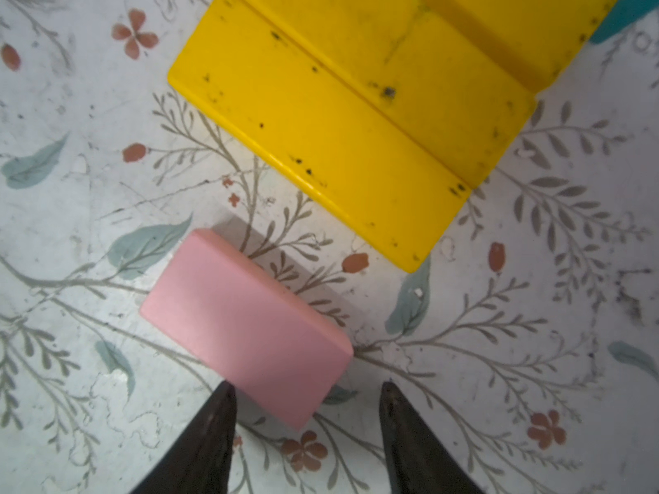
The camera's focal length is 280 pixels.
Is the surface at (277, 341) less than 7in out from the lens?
Yes.
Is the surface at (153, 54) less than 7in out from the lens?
Yes.
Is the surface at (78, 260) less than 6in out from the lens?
Yes.
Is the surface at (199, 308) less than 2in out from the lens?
No.
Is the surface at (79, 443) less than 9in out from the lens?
Yes.
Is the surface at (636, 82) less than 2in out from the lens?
No.
